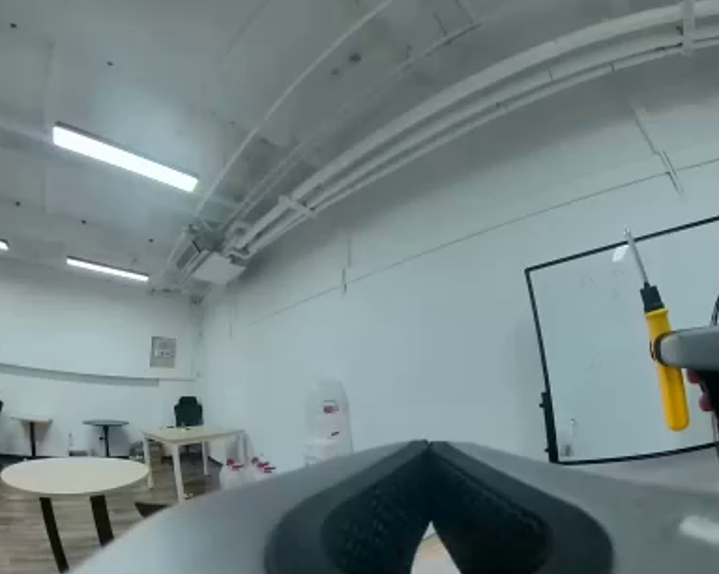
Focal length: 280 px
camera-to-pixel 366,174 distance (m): 2.0
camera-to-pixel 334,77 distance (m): 2.2
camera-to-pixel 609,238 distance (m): 1.1
